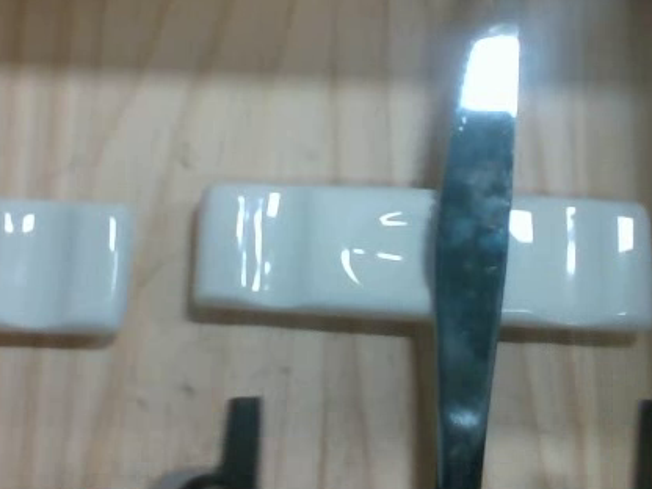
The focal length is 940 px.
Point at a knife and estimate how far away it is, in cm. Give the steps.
Position in the image: (477, 190)
Edge pixels: (434, 277), (503, 283)
Apparent span = √((503 − 434)² + (283 − 277)²) = 69 px
Physical span ≈ 1.7 cm
Depth = focal length × physical span / apparent span = 940 × 1.7 / 69 = 23.2 cm
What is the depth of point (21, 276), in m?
0.236
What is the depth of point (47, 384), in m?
0.240
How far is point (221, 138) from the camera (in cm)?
25.8
